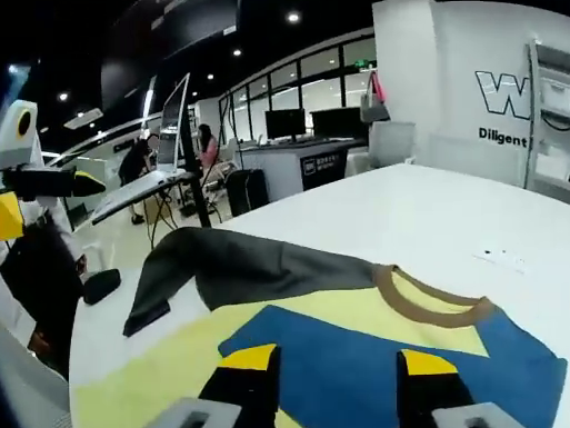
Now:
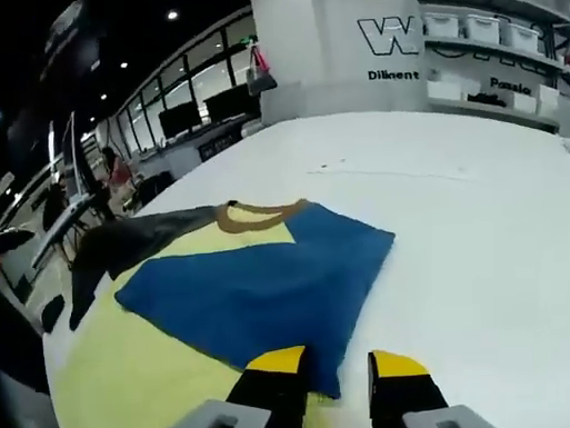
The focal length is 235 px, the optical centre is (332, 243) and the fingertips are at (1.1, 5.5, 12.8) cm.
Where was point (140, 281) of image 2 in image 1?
[257, 336]
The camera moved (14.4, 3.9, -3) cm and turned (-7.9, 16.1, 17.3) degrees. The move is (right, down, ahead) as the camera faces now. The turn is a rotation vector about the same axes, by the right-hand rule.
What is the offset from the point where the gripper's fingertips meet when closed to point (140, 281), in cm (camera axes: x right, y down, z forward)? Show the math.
Same point in image 1: (257, 336)
Lens distortion: too large to triangulate
Estimated depth ≈ 21.9 cm
Right of the camera ≈ -24.0 cm
Down from the camera ≈ 4.8 cm
From the fingertips = (right, down, depth) - fingertips = (-24.0, 4.8, 21.9) - (1.1, 5.5, 12.8) = (-25.1, -0.7, 9.1) cm
Between the fingers? no
